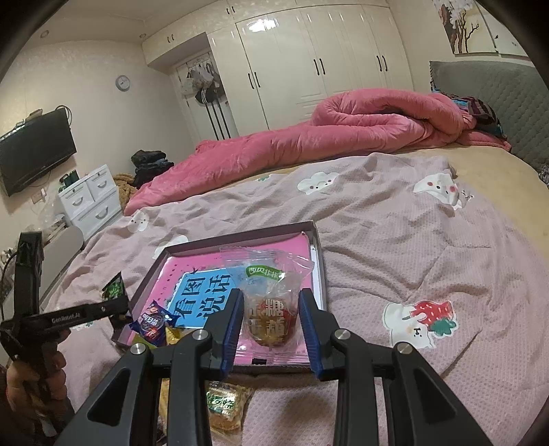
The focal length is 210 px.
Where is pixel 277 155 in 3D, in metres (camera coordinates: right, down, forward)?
(0.018, -0.302, 0.710)

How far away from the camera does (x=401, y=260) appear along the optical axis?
0.24 m

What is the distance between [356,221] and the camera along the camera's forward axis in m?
0.31

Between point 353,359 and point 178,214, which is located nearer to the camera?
point 353,359

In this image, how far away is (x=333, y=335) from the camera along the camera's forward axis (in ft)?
0.25

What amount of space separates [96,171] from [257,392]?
5.962 ft

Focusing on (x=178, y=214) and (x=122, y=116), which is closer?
(x=178, y=214)

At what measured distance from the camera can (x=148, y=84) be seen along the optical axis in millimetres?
1940

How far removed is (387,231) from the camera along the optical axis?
0.28m

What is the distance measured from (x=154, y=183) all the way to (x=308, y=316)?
0.99 meters

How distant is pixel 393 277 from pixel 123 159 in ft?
8.18

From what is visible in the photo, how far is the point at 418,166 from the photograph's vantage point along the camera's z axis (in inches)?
16.59

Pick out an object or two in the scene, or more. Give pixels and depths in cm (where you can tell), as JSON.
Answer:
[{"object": "bed", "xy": [412, 240], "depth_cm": 25.5}, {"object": "clear wrapped snack", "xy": [269, 302]}]

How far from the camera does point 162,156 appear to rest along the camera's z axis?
6.639 ft

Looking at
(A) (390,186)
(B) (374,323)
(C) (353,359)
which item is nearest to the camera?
(C) (353,359)

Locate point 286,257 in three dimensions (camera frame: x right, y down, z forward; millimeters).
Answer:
(8, 10, 126)

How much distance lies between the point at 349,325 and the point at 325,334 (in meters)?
0.15

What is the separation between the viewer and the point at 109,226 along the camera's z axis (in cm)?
55.8
